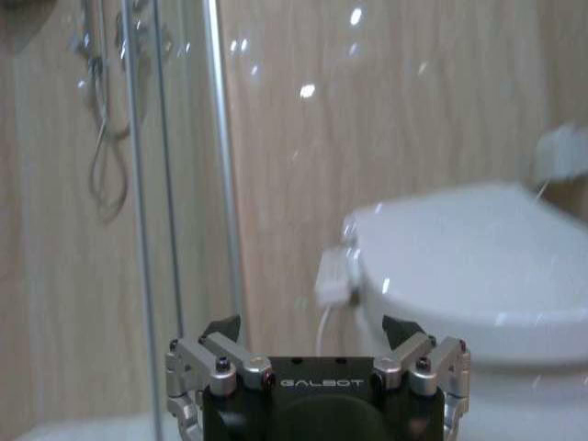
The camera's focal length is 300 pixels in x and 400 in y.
Report the point-to-point distance between the spot at <29, 38> and the spot at <325, 213>.
1: 1684 mm 2: 2508 mm 3: 1131 mm
3: 1131 mm

Give me the depth of the spot at <89, 182>.
1: 1010 mm 2: 2069 mm
1: 1010 mm

Let me know the depth of the spot at <69, 284>.
1: 1003 mm 2: 2163 mm
1: 1003 mm

